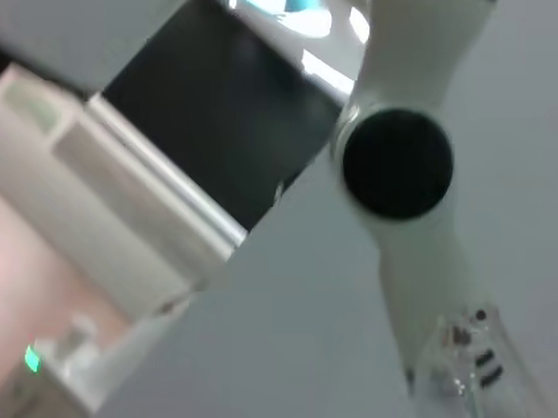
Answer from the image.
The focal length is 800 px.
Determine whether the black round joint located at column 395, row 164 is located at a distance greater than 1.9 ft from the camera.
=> no
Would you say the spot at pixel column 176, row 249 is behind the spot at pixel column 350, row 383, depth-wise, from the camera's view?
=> yes
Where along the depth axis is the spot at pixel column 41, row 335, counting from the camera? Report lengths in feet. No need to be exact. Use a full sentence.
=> Measured from the camera, the spot at pixel column 41, row 335 is 9 ft away.
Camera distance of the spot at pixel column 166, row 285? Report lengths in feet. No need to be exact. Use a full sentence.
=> Looking through the camera, the spot at pixel column 166, row 285 is about 13 ft away.
